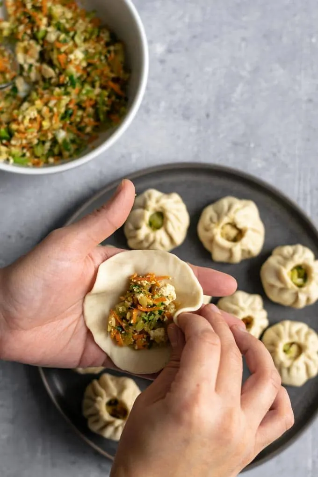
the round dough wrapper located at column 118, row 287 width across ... 8.6 centimetres
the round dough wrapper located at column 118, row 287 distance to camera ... 55.0 centimetres
